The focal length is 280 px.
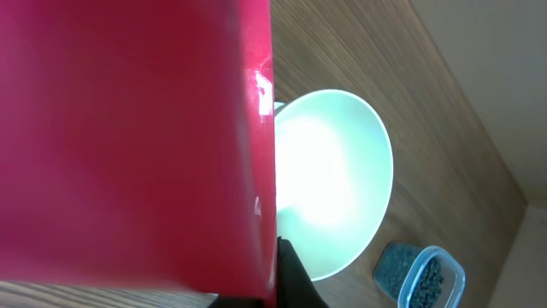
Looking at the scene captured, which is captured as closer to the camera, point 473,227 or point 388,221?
point 388,221

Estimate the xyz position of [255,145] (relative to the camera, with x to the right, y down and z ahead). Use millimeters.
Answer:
(-6, -3, 91)

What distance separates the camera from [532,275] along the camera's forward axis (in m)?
0.711

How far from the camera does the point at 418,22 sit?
432mm

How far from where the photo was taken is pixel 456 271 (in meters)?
0.471

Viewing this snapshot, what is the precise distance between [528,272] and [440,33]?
2.286 ft

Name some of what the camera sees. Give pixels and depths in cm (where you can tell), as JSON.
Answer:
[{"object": "bowl", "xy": [338, 183], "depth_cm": 31.2}, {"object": "pink scoop", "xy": [129, 138]}]

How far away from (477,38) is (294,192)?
37.2 centimetres

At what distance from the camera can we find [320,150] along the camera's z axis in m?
0.304

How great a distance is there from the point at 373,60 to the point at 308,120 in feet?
0.598

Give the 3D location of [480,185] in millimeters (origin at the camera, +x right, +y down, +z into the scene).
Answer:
(461, 67, 613)

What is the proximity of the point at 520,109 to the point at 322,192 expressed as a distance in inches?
17.44

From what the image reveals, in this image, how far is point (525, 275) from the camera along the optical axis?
2.361 feet

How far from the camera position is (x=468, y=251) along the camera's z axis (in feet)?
2.060

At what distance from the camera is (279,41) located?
0.313m

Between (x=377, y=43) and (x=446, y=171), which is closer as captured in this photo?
(x=377, y=43)

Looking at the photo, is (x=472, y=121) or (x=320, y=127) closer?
(x=320, y=127)

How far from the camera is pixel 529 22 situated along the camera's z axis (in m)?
0.357
